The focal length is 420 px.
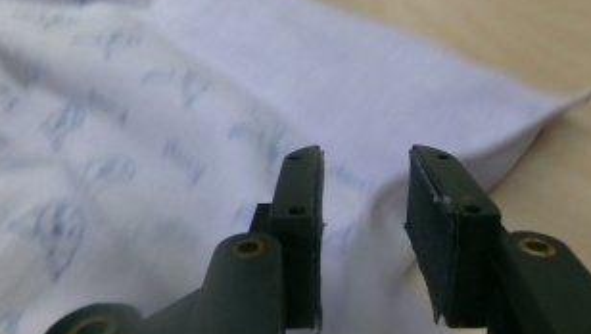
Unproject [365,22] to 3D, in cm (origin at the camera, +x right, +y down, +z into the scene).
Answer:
(3.7, -7.5, 21.2)

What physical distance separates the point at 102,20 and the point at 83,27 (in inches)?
0.42

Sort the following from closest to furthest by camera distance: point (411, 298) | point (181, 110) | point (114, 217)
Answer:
point (411, 298) < point (114, 217) < point (181, 110)

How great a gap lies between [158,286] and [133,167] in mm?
55

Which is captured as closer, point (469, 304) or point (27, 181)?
point (469, 304)

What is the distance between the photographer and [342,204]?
0.145 metres

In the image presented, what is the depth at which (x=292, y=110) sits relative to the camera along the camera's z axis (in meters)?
0.182

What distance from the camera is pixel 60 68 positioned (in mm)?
212

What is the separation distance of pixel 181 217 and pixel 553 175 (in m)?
0.139

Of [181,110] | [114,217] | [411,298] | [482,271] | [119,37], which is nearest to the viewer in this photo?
[482,271]

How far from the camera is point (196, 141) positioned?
17.1 cm

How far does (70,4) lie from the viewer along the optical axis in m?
0.249

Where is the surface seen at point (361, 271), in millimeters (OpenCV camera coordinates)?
(19, 30, 121)

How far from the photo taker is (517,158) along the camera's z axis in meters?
0.157

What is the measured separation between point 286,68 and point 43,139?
0.115 meters

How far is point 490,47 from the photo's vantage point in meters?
0.188

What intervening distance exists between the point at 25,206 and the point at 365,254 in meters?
0.137

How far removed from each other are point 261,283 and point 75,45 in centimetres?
20.4

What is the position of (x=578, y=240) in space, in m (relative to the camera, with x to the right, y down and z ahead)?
(0.100, 0.026, 0.139)

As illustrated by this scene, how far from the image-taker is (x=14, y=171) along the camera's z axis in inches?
7.42

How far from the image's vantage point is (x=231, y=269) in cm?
6.6

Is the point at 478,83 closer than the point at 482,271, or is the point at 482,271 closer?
the point at 482,271

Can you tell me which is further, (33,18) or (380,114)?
(33,18)
